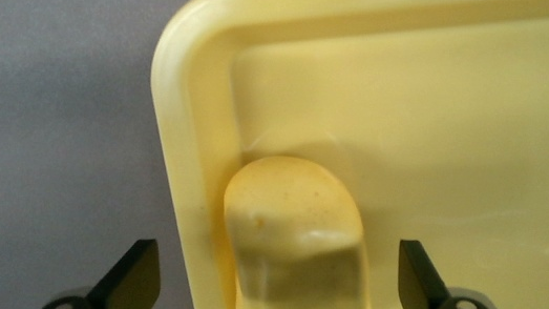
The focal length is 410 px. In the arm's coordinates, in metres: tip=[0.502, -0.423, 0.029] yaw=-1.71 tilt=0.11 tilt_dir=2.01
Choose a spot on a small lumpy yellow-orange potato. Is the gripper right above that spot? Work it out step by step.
Small lumpy yellow-orange potato: pixel (294, 250)
Where the gripper would land: (279, 266)
Gap right in the image ≈ 0.006 m
Gap up in the image ≈ 0.007 m
Image right, in the arm's axes = (cos(yaw), sin(yaw)) = (cos(-1.71), sin(-1.71)) = (-0.139, -0.990)
Image up, in the arm's axes = (-sin(yaw), cos(yaw)) = (0.990, -0.139)
Move = gap right * image right + gap up * image up = 0.006 * (-0.139, -0.990) + 0.007 * (0.990, -0.139) = (0.006, -0.007) m
Goal = tip + move = (0.502, -0.423) + (0.006, -0.007) = (0.508, -0.430) m
Length of the move = sqrt(0.006^2 + (-0.007)^2) = 0.009 m
Lined up (within 0.02 m)? 0.009 < 0.02, so yes
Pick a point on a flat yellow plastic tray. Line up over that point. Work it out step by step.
Flat yellow plastic tray: pixel (470, 108)
Where the gripper would land: (279, 266)
Gap right in the image ≈ 0.084 m
Gap up in the image ≈ 0.058 m
Image right, in the arm's axes = (cos(yaw), sin(yaw)) = (cos(-1.71), sin(-1.71)) = (-0.139, -0.990)
Image up, in the arm's axes = (-sin(yaw), cos(yaw)) = (0.990, -0.139)
Move = gap right * image right + gap up * image up = 0.084 * (-0.139, -0.990) + 0.058 * (0.990, -0.139) = (0.046, -0.091) m
Goal = tip + move = (0.502, -0.423) + (0.046, -0.091) = (0.548, -0.514) m
Length of the move = sqrt(0.046^2 + (-0.091)^2) = 0.102 m
Lined up already (within 0.02 m)? 0.102 >= 0.02, so no
